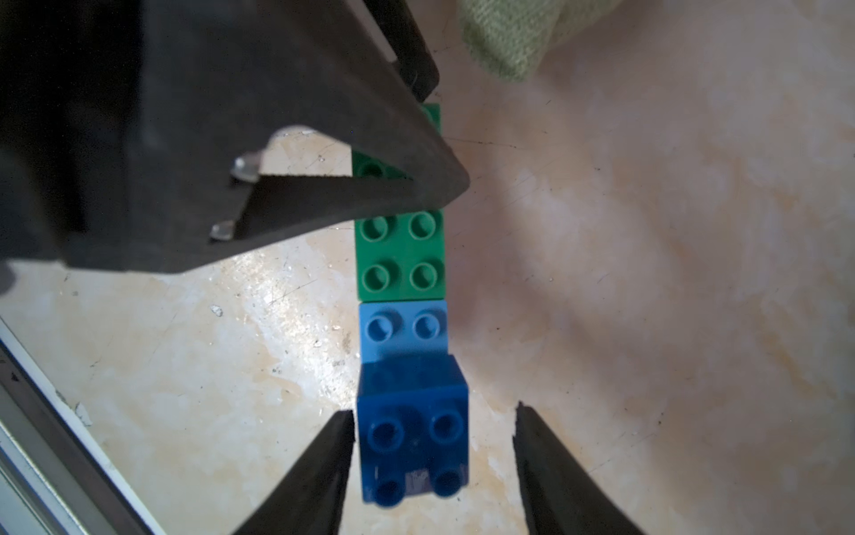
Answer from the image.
What move in the gripper's own frame would carry the fingertips to the green block @ (399,242) in m? -> left by 0.012 meters / up by 0.046 meters / forward by 0.037 meters
What move in the gripper's own frame would carry the fingertips to the blue block @ (414,391) in m? -> left by 0.005 meters / up by 0.016 meters / forward by 0.002 meters
